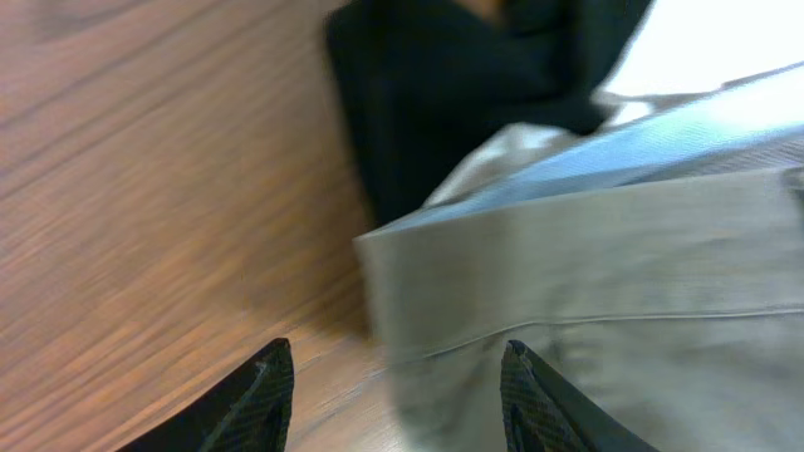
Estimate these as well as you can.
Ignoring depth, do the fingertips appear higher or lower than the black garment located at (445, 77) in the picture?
lower

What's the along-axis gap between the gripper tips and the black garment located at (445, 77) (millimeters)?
87 millimeters

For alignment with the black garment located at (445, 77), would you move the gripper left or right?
right

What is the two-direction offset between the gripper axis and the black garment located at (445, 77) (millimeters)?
17 millimeters to the right / 58 millimeters up

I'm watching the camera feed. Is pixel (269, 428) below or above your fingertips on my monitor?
below

